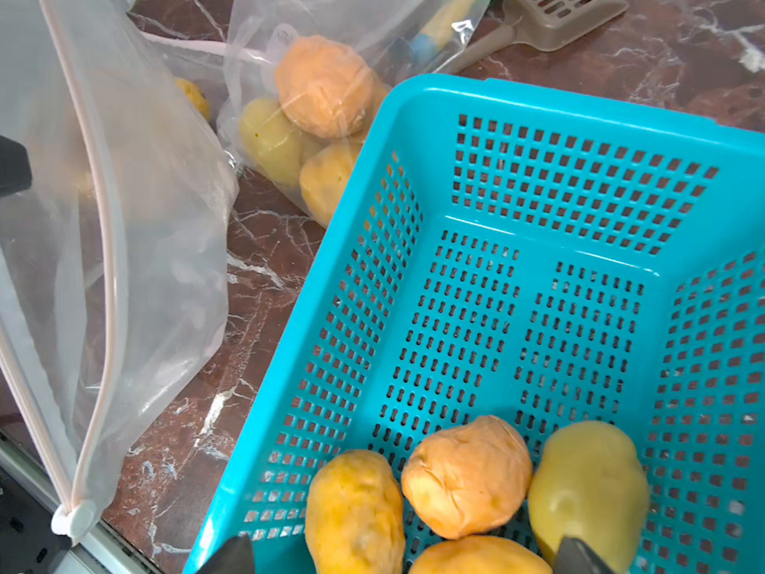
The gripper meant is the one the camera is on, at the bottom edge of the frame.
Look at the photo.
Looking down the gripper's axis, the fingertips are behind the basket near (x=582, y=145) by 0.223 m.
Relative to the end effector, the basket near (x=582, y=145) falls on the right.
